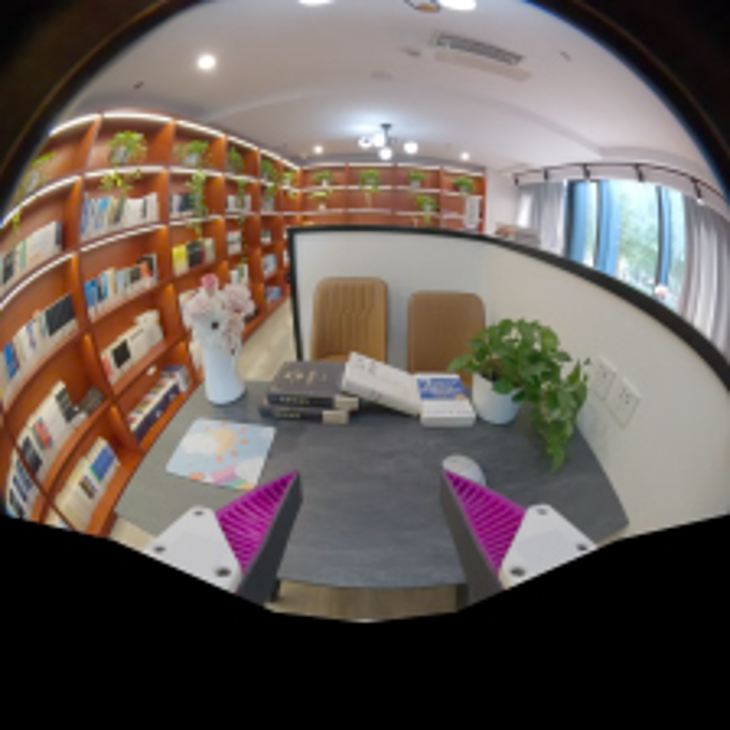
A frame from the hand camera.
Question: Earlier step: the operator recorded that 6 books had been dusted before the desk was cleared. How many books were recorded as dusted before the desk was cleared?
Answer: 6 books

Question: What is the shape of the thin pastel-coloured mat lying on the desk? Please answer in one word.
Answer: Rectangular

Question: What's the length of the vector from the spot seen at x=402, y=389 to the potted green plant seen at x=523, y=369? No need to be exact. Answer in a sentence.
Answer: From the spot seen at x=402, y=389 to the potted green plant seen at x=523, y=369 it is 32 cm.

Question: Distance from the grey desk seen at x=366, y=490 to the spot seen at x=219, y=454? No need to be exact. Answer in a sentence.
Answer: A string stretched from the spot seen at x=219, y=454 to the grey desk seen at x=366, y=490 would measure 35 cm.

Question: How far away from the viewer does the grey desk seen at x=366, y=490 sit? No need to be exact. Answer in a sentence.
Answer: The image puts the grey desk seen at x=366, y=490 at a depth of 53 cm.

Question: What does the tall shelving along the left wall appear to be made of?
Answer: The shelving appears to be made of reddish-brown wood.

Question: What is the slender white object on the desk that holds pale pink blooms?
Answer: A flower vase

